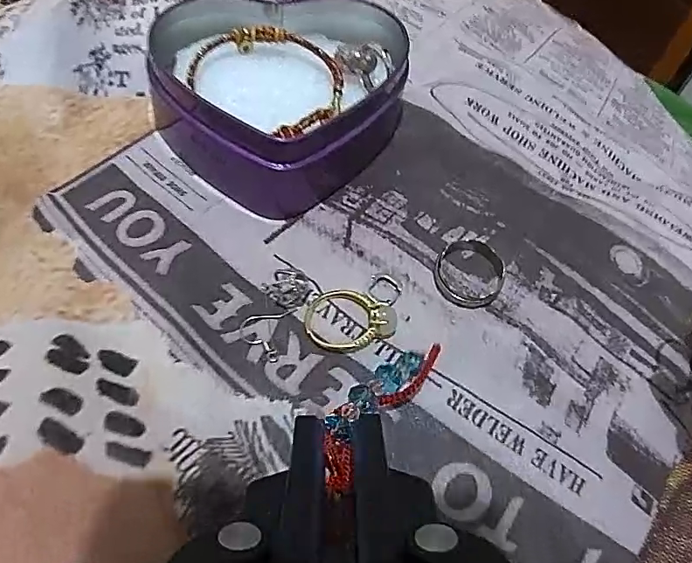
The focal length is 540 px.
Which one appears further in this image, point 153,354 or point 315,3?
point 315,3

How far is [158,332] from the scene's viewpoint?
0.454 feet

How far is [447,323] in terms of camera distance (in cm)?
15.4

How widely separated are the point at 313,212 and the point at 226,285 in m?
0.041

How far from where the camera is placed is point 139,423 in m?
0.117

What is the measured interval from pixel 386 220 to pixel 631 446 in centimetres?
10.5

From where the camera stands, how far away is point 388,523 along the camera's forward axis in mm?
83

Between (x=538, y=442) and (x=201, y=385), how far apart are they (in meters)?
0.090

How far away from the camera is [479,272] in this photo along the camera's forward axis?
16.4cm

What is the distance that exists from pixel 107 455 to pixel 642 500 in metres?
0.138

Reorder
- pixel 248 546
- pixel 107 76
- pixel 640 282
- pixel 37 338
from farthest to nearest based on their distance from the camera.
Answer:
pixel 107 76 > pixel 640 282 > pixel 37 338 > pixel 248 546

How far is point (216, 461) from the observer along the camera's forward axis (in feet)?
0.387

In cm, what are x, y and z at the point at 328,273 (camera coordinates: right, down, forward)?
(-0.5, -0.3, 16.1)

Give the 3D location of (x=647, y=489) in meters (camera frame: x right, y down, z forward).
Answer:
(0.085, 0.058, 0.126)

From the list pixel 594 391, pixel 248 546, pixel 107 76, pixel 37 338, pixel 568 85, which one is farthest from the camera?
pixel 568 85

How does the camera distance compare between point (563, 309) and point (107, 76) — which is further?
point (107, 76)

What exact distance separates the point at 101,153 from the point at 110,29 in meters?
0.072

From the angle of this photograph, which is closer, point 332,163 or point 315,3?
point 332,163

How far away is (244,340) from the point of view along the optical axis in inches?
5.66

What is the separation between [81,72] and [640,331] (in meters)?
0.230

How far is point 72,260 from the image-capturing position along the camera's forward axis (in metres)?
0.147

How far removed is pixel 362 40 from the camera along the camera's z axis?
197mm

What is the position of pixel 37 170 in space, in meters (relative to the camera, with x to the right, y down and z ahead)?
(-0.107, -0.040, 0.162)
